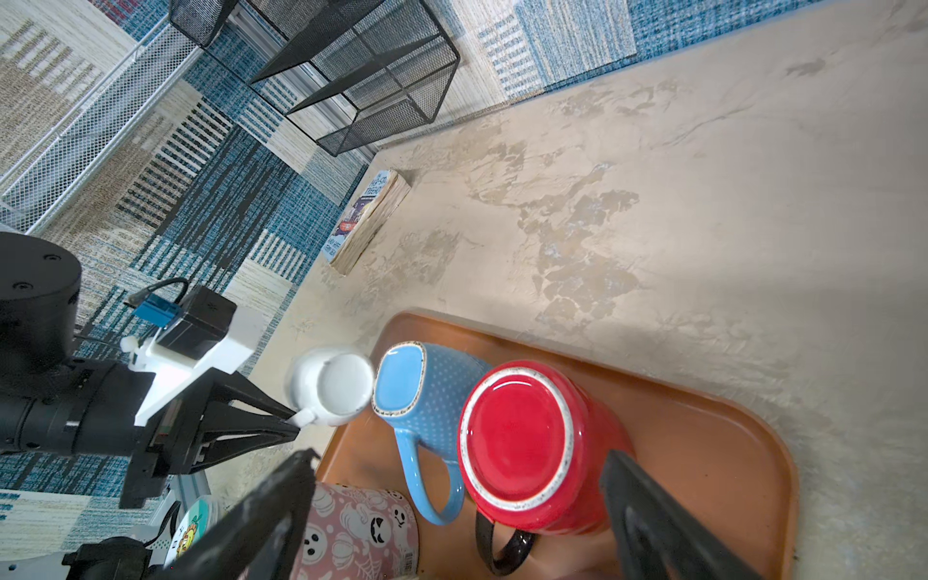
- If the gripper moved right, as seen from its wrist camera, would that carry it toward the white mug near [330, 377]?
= no
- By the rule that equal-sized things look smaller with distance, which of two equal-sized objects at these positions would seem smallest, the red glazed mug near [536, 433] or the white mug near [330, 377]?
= the white mug
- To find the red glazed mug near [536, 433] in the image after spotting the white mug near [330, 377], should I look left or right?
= right
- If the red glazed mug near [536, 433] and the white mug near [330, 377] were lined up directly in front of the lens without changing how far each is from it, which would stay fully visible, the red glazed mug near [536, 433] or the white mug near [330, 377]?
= the red glazed mug
